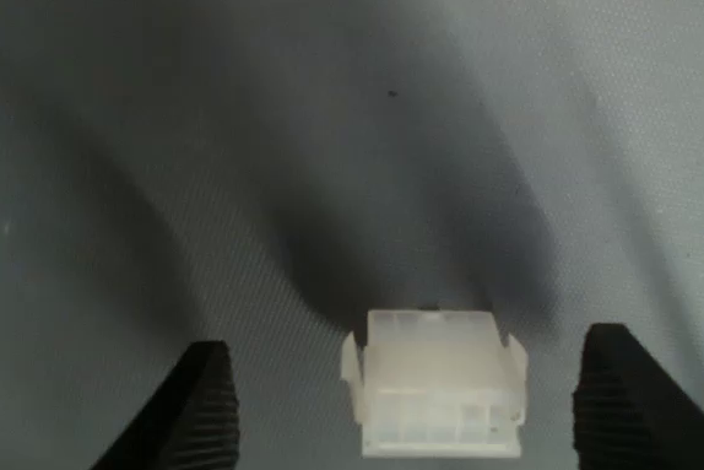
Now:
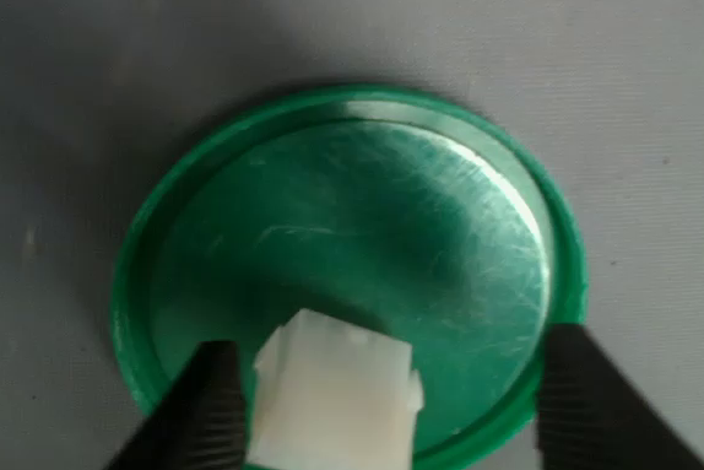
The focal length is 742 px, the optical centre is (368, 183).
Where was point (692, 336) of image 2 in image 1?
out of view
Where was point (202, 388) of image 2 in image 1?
on the gripper
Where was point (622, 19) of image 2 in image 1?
out of view
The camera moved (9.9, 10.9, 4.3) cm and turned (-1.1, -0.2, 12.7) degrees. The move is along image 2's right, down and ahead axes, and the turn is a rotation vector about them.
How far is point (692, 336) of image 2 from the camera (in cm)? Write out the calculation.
Match in image 1: out of view, so can't triangulate
Estimated depth ≈ 16.0 cm
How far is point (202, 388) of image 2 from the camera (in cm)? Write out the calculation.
Match in image 1: it moves with the camera, so can't triangulate
Estimated depth ≈ 14.1 cm
